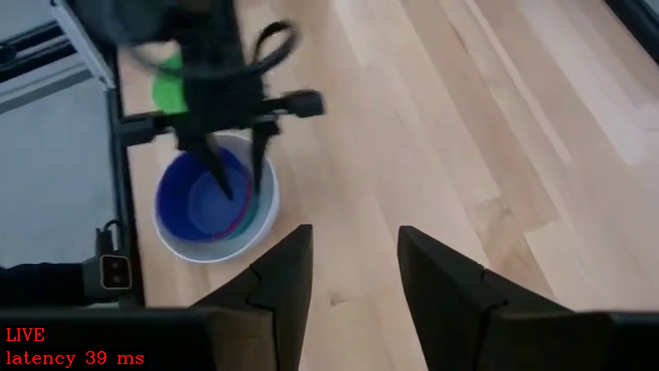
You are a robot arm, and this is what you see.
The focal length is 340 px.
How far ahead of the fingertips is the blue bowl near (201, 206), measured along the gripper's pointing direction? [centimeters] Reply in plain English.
The remaining forward travel before the fingers are even with the blue bowl near (201, 206) is 31.4 cm.
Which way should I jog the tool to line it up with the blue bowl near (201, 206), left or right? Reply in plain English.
In the photo, the blue bowl near (201, 206) is found to the left of the gripper.
